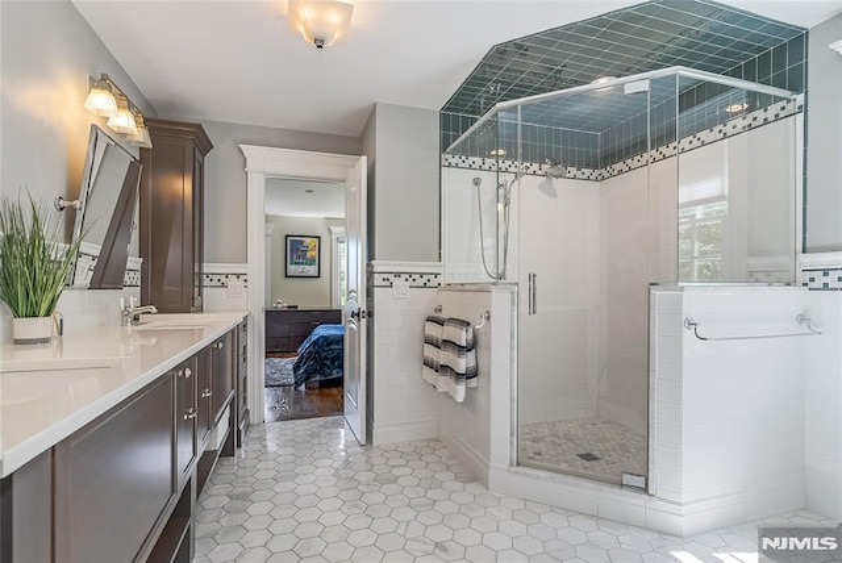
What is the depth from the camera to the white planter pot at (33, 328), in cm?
145.2
